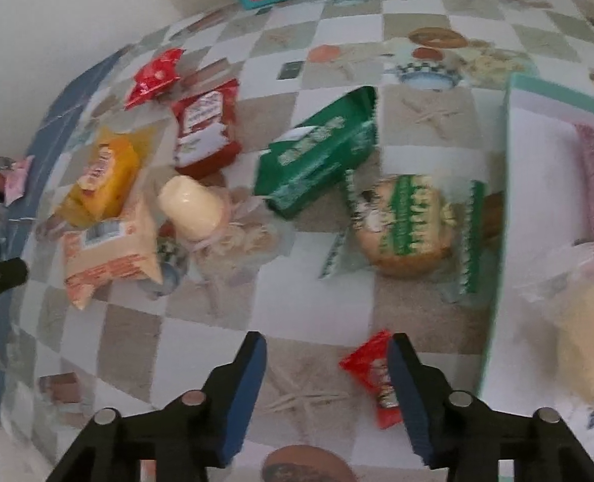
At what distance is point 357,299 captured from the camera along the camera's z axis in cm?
15.4

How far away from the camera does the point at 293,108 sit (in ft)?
0.724

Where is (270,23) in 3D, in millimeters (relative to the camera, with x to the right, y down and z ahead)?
(-36, -250, 293)

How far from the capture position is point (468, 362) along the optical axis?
0.125 metres

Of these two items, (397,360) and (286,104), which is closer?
(397,360)

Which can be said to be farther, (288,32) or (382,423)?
(288,32)

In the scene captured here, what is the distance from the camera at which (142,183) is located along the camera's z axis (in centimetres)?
24.7

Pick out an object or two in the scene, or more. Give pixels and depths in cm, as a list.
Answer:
- green pack (319, 154): 14.8 cm
- small red pack (372, 371): 13.6 cm
- white tray (546, 144): 14.5 cm
- green-wrapped cake (405, 225): 13.9 cm

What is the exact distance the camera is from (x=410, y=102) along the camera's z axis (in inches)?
7.52

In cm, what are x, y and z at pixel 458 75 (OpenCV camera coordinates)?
(11.8, -12.9, 18.8)

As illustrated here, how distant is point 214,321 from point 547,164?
0.226 m

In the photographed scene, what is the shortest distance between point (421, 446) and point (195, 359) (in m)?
0.143

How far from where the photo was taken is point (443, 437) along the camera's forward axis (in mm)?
58

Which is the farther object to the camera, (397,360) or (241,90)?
(241,90)

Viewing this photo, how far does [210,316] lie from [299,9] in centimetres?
33.9

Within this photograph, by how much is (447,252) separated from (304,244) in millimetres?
78

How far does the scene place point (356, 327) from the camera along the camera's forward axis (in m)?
0.149

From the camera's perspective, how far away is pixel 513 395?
108mm
